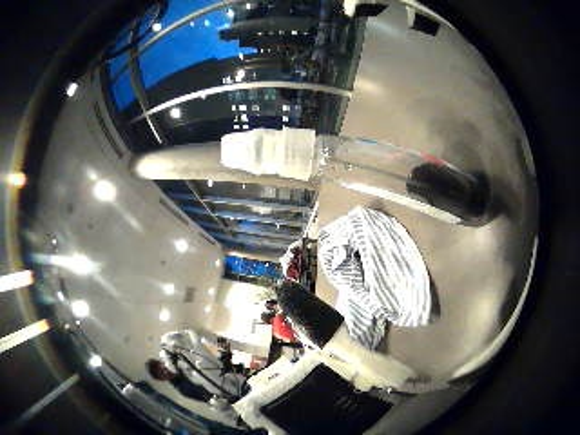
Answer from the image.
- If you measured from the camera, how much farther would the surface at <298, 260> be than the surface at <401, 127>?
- 158 cm
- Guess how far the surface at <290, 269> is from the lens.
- 171 cm
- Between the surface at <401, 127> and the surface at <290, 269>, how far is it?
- 177 cm
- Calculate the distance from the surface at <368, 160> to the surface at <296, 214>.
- 417 cm
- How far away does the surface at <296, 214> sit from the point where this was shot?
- 423 cm
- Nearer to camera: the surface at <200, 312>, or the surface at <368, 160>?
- The surface at <368, 160>
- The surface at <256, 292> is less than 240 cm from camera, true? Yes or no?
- No
